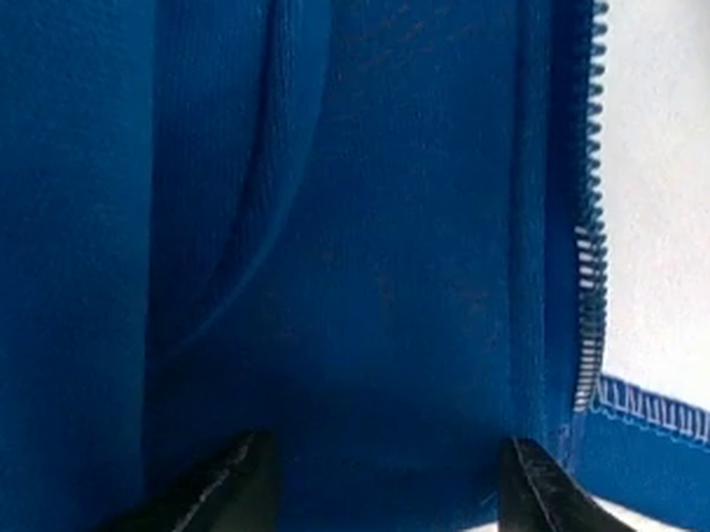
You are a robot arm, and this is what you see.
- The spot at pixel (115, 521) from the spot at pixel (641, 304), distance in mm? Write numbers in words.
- one hundred millimetres
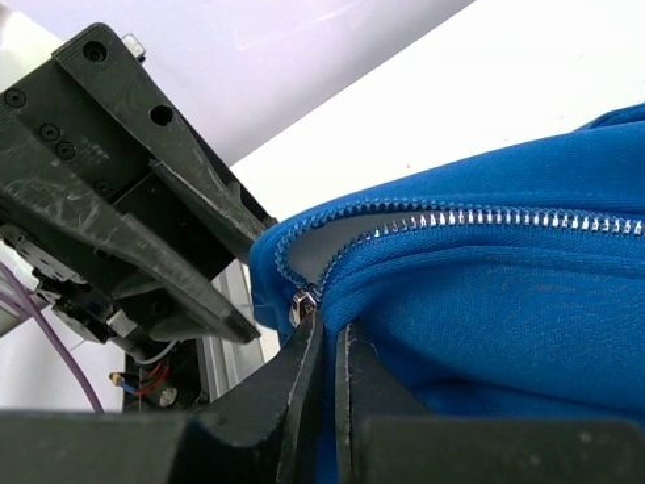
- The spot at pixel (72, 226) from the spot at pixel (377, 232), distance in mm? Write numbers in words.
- one hundred millimetres
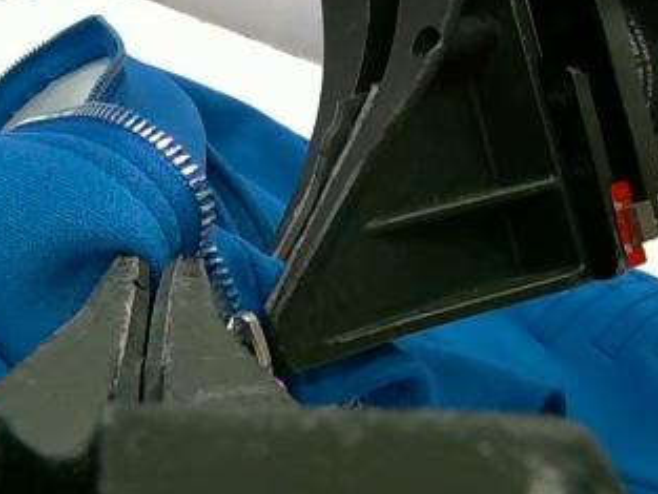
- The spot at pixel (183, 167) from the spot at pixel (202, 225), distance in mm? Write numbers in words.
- twelve millimetres
